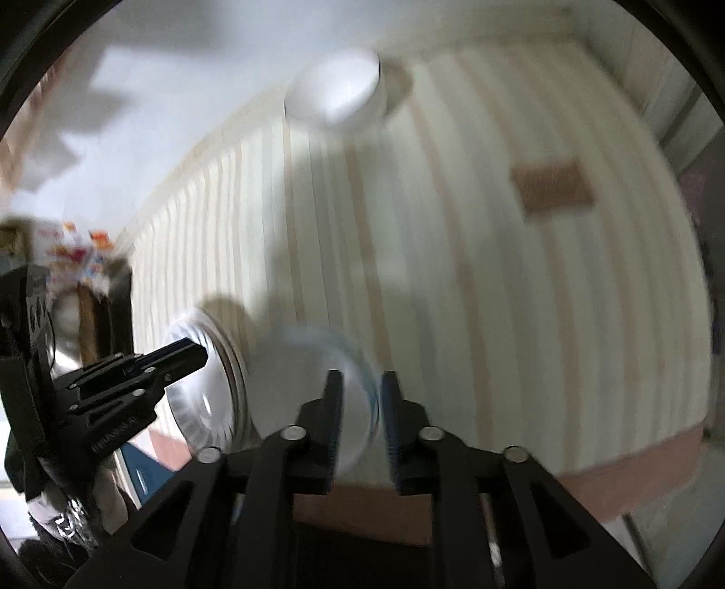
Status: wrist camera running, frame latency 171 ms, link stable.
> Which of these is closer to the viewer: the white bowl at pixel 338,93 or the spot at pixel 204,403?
Out of the white bowl at pixel 338,93 and the spot at pixel 204,403, closest to the camera is the white bowl.
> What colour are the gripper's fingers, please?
The gripper's fingers are black.
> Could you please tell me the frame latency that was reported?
It is 171 ms.
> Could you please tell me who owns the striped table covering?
I'm sorry, but the photo can't show who owns it.
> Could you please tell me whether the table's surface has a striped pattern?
Yes, it does.
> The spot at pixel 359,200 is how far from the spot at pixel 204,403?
The spot at pixel 204,403 and the spot at pixel 359,200 sit about 31 cm from each other.
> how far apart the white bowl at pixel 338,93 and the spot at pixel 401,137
The real-world distance between the white bowl at pixel 338,93 and the spot at pixel 401,137 is approximately 10 cm.
